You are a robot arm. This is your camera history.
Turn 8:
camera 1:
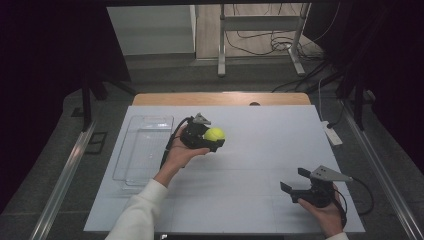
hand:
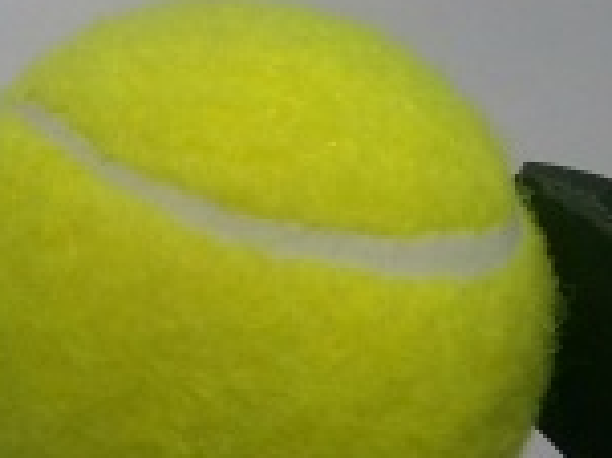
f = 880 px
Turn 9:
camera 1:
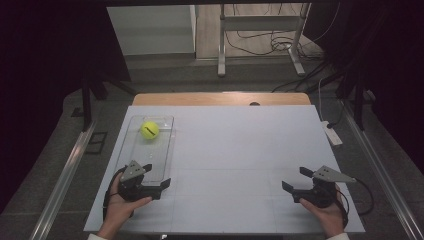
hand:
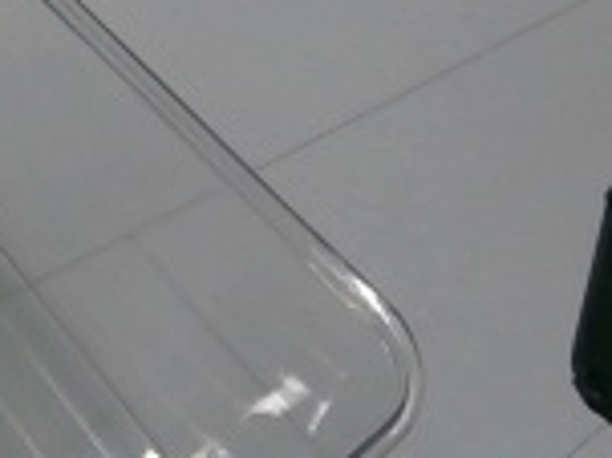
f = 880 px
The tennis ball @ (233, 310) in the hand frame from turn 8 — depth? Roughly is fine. Roughly 77 mm.
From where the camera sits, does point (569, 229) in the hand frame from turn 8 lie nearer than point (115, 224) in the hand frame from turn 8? No
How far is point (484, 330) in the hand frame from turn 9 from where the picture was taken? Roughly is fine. About 197 mm.
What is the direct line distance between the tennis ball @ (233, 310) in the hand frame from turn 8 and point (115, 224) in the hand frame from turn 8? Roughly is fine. I'd say 13 mm.
